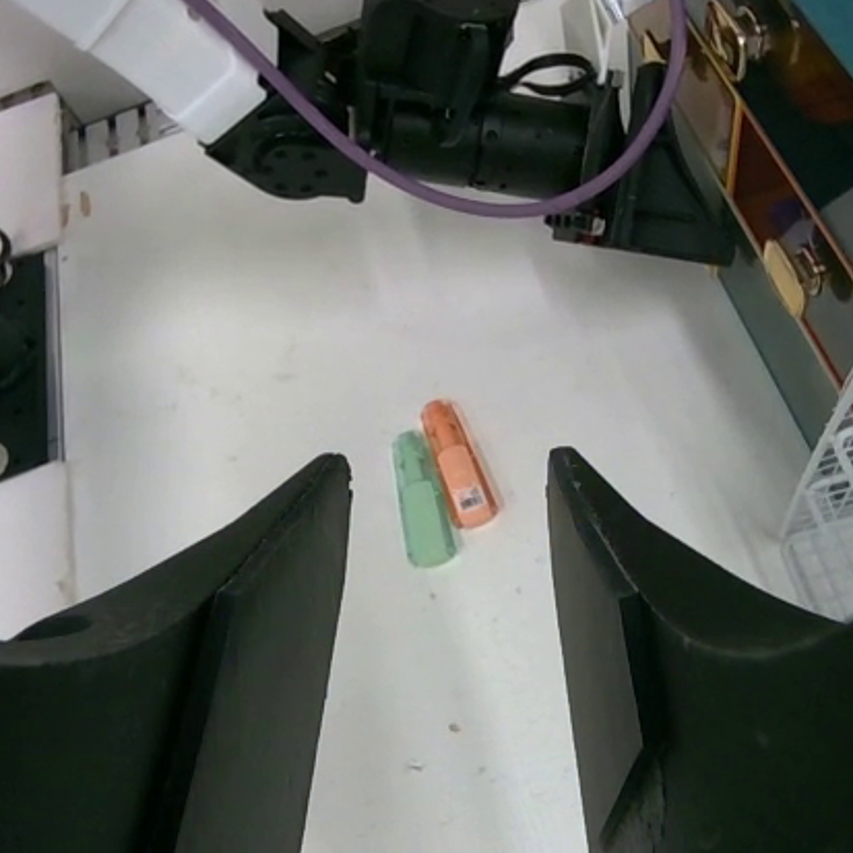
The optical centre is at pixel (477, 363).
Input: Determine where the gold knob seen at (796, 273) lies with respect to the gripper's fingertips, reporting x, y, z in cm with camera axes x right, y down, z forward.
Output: (15.1, -6.0, 22.2)
